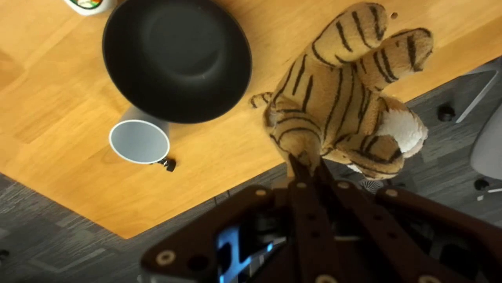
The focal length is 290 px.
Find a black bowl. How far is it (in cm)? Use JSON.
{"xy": [176, 63], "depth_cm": 40.5}
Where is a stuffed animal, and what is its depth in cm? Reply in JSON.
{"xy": [335, 98], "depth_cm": 16.8}
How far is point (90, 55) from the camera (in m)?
0.40
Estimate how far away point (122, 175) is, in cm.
55.4
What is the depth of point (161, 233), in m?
2.09
